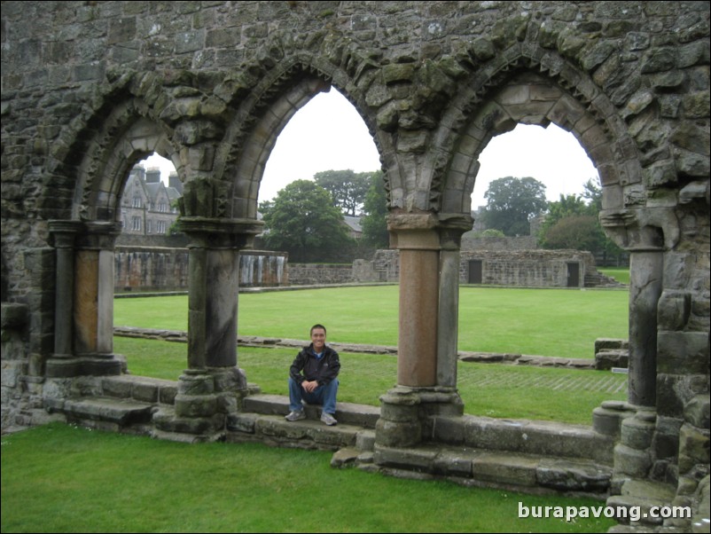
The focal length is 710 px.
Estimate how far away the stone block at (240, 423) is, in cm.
722.3
